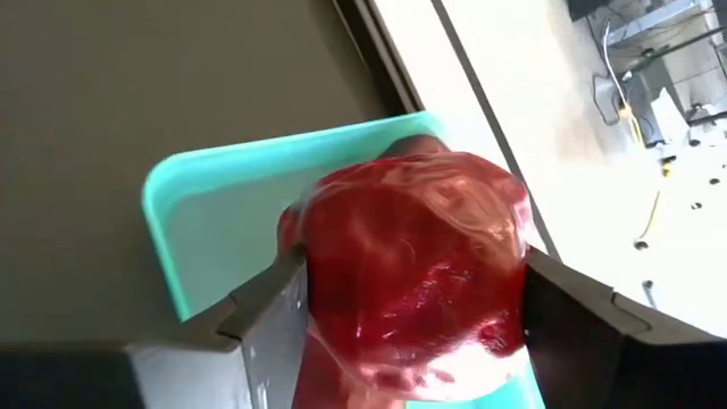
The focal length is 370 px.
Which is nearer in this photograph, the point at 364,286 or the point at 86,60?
the point at 364,286

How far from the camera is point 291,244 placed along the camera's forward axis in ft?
0.349

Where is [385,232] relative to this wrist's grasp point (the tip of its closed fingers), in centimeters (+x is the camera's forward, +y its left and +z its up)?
(-1.9, 0.5, 1.2)

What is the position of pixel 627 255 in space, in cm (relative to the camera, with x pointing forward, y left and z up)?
(217.2, -156.5, -30.2)

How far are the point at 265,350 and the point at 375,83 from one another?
257 mm

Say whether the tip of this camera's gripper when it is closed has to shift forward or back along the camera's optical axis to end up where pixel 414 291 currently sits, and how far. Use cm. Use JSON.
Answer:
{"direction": "back", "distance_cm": 2.2}

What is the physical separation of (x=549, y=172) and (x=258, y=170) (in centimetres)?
195.1

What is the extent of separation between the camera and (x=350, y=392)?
4.19 inches

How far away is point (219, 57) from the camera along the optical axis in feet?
0.768

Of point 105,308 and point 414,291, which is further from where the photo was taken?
point 105,308

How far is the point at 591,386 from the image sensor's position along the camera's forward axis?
67mm

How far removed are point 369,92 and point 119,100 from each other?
168 mm

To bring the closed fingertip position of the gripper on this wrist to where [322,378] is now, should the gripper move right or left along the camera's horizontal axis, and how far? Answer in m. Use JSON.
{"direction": "left", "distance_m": 0.023}

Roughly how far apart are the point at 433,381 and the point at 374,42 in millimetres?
253

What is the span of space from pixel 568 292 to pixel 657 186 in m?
3.150

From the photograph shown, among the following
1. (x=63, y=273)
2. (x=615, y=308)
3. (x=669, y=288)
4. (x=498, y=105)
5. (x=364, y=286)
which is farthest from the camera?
(x=669, y=288)

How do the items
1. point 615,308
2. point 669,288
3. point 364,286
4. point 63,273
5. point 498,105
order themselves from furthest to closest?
point 669,288, point 498,105, point 63,273, point 364,286, point 615,308

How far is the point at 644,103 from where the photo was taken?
2.472 metres

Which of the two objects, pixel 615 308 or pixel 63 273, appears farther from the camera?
pixel 63 273

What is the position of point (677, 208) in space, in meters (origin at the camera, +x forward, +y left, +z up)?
(2.614, -2.241, -0.032)

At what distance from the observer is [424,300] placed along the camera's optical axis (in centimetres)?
8.7

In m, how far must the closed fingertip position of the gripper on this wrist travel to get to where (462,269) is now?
0.027

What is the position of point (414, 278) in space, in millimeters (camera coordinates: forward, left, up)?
(87, -12, -18)

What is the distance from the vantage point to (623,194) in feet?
7.408

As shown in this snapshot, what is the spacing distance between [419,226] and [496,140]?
68.92 inches

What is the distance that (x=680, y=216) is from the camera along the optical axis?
8.608 feet

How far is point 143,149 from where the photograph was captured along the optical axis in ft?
0.671
